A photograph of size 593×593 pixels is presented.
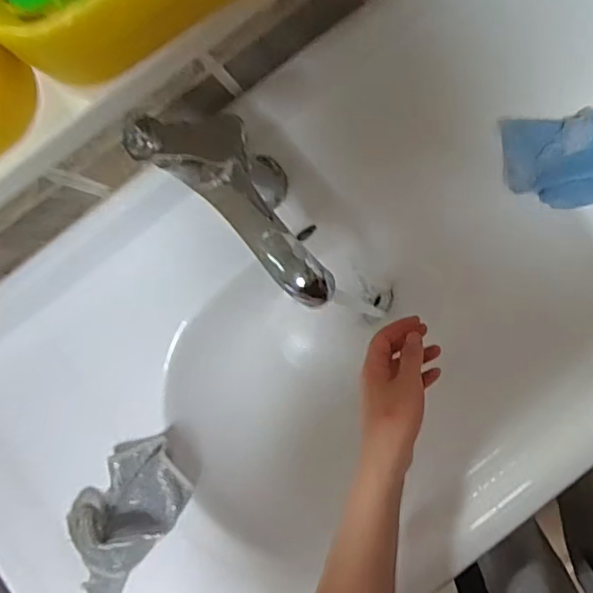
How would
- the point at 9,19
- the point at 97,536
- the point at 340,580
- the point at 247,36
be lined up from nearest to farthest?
the point at 9,19, the point at 340,580, the point at 247,36, the point at 97,536

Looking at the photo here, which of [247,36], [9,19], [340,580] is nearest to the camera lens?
[9,19]

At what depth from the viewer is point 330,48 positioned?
0.527 metres

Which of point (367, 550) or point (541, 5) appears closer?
point (367, 550)

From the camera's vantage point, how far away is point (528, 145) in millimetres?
488

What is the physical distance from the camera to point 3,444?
620 mm

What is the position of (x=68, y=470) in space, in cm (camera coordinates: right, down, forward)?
(-20.5, 16.3, 61.2)

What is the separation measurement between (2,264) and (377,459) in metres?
0.377

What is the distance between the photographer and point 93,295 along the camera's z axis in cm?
60.4

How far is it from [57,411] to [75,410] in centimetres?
1.6

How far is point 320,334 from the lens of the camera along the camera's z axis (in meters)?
0.649

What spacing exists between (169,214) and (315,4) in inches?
9.69

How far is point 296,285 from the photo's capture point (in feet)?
1.423

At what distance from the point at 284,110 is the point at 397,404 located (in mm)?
313

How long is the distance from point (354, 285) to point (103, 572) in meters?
0.356

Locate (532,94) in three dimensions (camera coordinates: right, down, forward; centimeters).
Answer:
(24.0, -20.5, 49.8)

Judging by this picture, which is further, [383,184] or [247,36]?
[383,184]

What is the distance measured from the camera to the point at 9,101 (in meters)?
0.234

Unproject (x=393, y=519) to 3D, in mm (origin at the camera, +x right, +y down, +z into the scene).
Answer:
(81, 170, 431)

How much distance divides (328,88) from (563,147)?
244 mm

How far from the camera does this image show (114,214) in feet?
1.872

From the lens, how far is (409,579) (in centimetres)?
48.8
